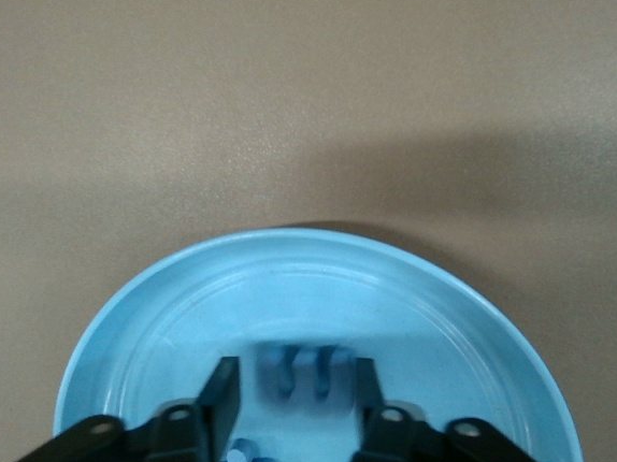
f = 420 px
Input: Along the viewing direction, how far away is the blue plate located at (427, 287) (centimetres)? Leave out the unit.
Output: 14.3
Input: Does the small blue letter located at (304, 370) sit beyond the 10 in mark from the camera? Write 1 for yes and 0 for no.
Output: 0
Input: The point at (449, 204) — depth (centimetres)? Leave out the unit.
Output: 15.5
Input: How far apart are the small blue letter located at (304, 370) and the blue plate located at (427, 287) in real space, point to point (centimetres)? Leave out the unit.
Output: 5.8
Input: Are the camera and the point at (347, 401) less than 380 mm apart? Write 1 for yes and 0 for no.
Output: 1
